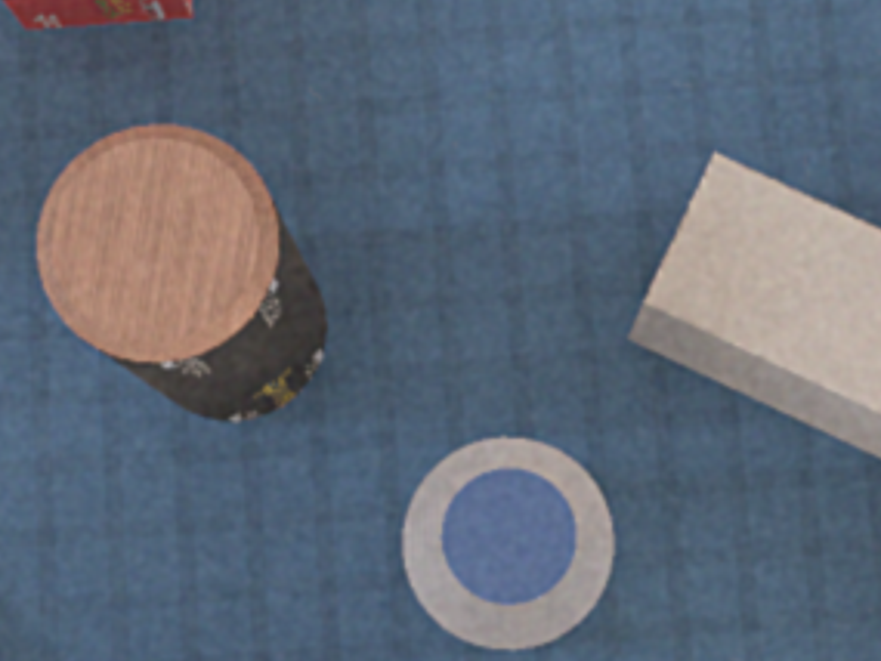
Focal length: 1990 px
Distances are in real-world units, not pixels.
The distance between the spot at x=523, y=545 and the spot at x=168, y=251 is 0.101 m.
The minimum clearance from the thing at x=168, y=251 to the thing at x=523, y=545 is 0.048 m.
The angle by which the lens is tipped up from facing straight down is 9°.
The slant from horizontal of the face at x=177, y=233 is 0°.
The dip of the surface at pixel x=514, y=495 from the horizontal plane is 0°.
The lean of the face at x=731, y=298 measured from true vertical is 90°.
